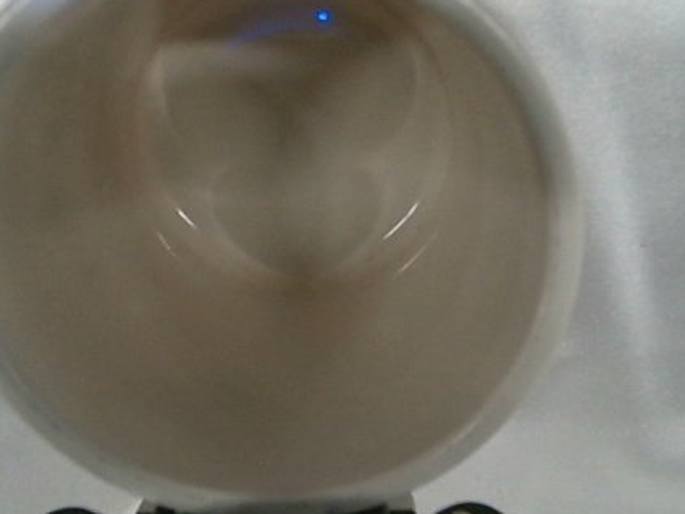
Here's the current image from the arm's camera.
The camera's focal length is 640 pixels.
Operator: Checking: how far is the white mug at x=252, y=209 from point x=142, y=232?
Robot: 0.032 m
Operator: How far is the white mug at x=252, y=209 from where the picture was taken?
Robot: 0.181 m
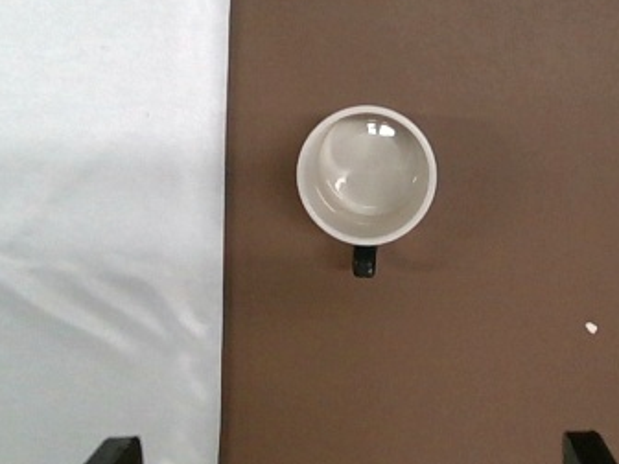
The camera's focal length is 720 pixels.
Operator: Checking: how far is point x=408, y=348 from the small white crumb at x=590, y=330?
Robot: 0.150 m
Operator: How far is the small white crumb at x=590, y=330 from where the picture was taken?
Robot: 0.565 m
